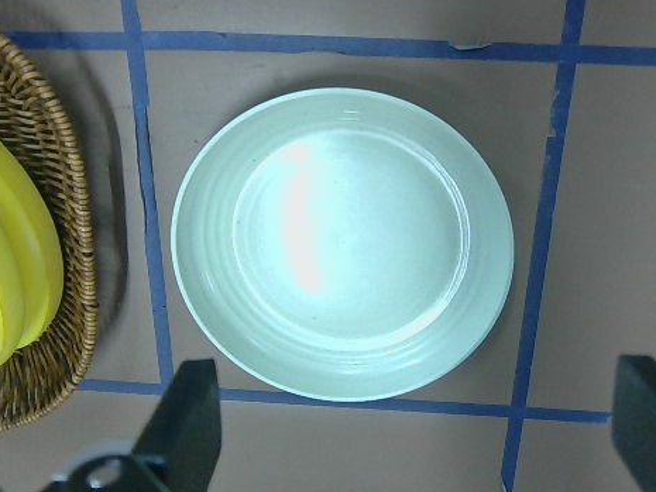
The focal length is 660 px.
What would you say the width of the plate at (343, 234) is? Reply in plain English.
Somewhere near 19.6 centimeters.
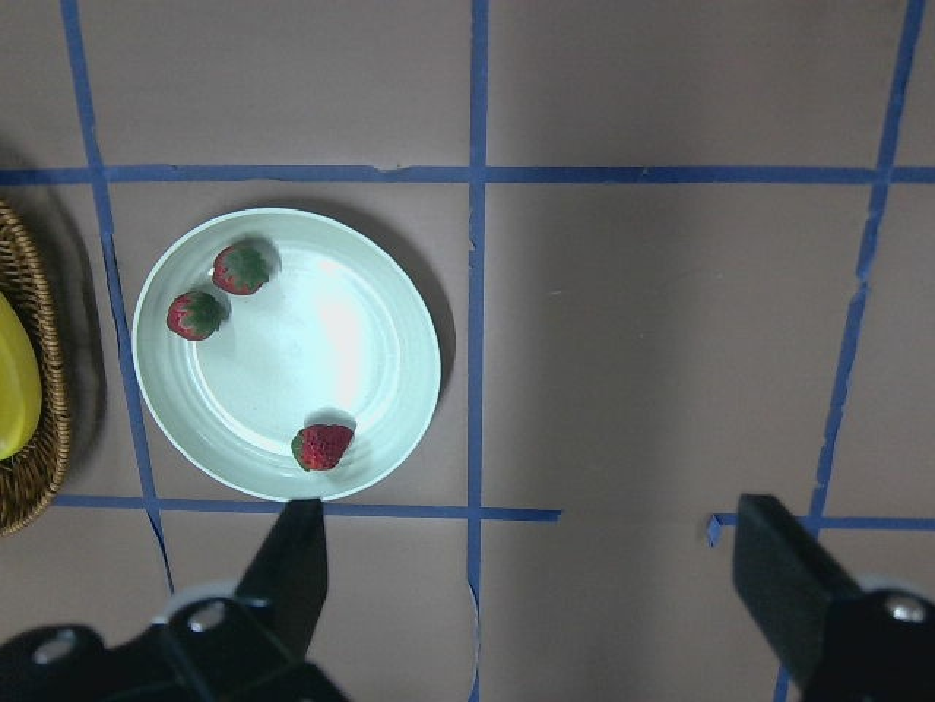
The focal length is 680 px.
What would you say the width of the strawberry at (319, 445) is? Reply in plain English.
Somewhere near 3.4 centimeters.
